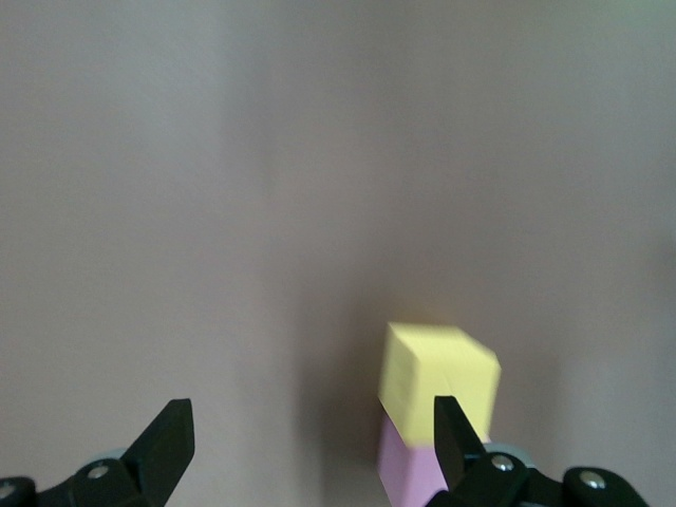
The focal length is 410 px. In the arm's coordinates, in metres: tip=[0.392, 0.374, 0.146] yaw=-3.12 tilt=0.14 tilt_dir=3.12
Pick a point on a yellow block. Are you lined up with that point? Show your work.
Yellow block: at (433, 361)
Going straight down, the gripper lands at: (296, 310)
Offset right in the picture ≈ 0.086 m
Offset up in the picture ≈ -0.023 m
Picture right, in the arm's axes = (cos(yaw), sin(yaw)) = (cos(-3.12), sin(-3.12)) = (-1.000, -0.022)
Picture up, in the arm's axes = (-sin(yaw), cos(yaw)) = (0.022, -1.000)
Move = offset right × picture right + offset up × picture up = 0.086 × (-1.000, -0.022) + (-0.023) × (0.022, -1.000) = (-0.087, 0.021) m
Goal = tip + move = (0.392, 0.374) + (-0.087, 0.021) = (0.305, 0.395) m
Distance to move = √((-0.087)² + 0.021²) = 0.089 m
Lined up (within 0.02 m)? 0.089 ≥ 0.02, so no
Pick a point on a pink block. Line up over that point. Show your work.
Pink block: at (412, 477)
Going straight down, the gripper lands at: (296, 310)
Offset right in the picture ≈ 0.074 m
Offset up in the picture ≈ -0.106 m
Picture right, in the arm's axes = (cos(yaw), sin(yaw)) = (cos(-3.12), sin(-3.12)) = (-1.000, -0.022)
Picture up, in the arm's axes = (-sin(yaw), cos(yaw)) = (0.022, -1.000)
Move = offset right × picture right + offset up × picture up = 0.074 × (-1.000, -0.022) + (-0.106) × (0.022, -1.000) = (-0.076, 0.104) m
Goal = tip + move = (0.392, 0.374) + (-0.076, 0.104) = (0.316, 0.478) m
Distance to move = √((-0.076)² + 0.104²) = 0.129 m
Lined up to begin with (within 0.02 m)? 0.129 ≥ 0.02, so no
